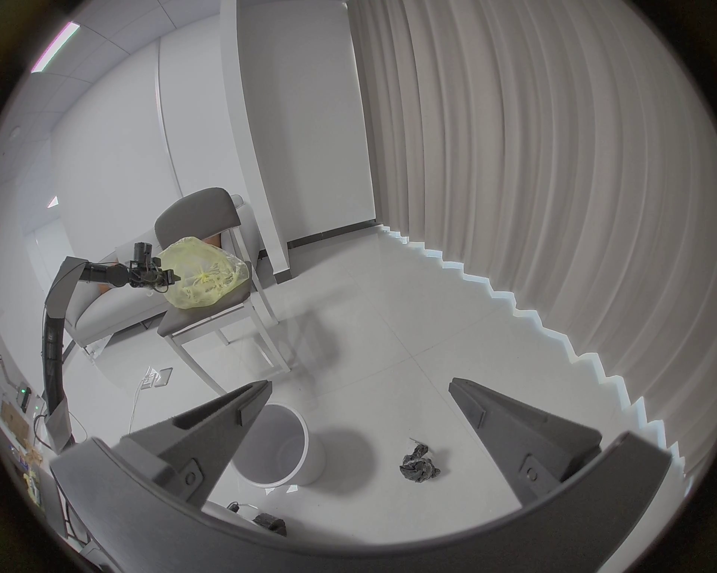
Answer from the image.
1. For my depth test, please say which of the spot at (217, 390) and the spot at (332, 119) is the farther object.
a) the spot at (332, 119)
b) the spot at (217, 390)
a)
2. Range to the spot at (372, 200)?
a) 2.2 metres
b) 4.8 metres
a)
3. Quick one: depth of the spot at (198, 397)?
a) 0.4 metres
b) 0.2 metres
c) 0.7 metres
c)
